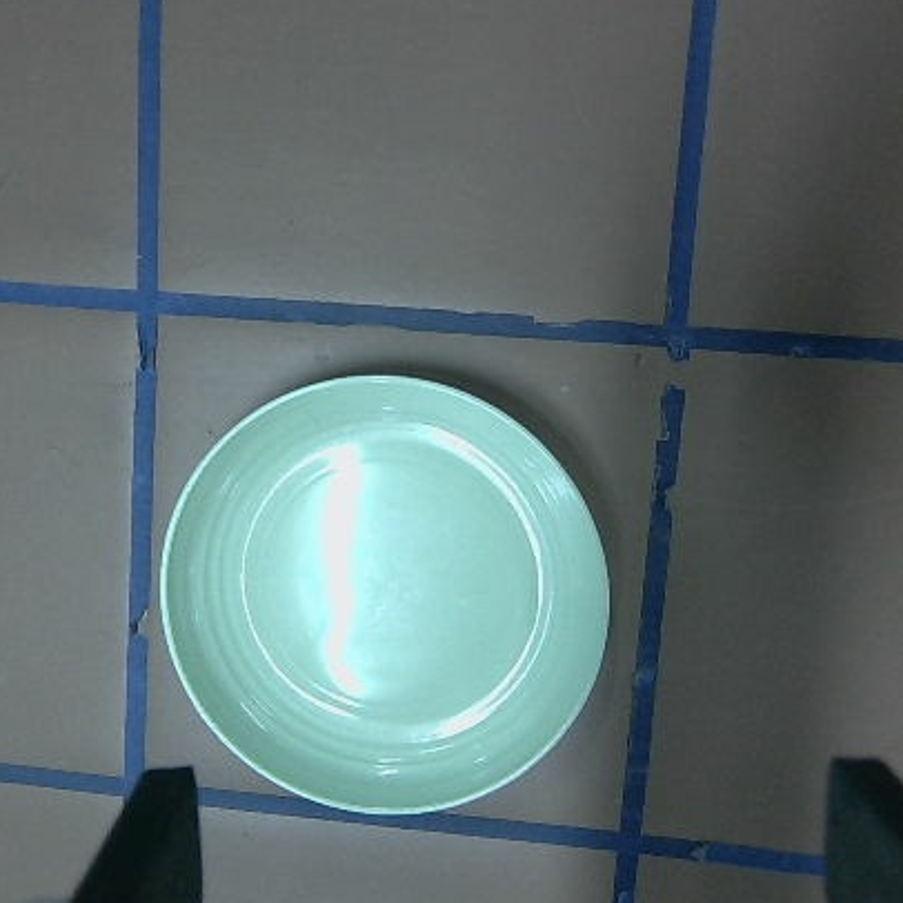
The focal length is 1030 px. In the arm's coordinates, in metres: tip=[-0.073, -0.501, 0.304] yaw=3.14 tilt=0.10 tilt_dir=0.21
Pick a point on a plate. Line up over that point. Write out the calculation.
Plate: pixel (374, 592)
Spot straight below the gripper: (521, 458)
Gap right in the image ≈ -0.069 m
Gap up in the image ≈ -0.065 m
Image right, in the arm's axes = (cos(yaw), sin(yaw)) = (cos(3.14), sin(3.14)) = (-1.000, 0.002)
Image up, in the arm's axes = (-sin(yaw), cos(yaw)) = (-0.002, -1.000)
Move = gap right × image right + gap up × image up = -0.069 × (-1.000, 0.002) + (-0.065) × (-0.002, -1.000) = (0.069, 0.065) m
Goal = tip + move = (-0.073, -0.501) + (0.069, 0.065) = (-0.004, -0.436) m
Distance to move = √(0.069² + 0.065²) = 0.095 m
Lined up to begin with (within 0.02 m)? 0.095 ≥ 0.02, so no
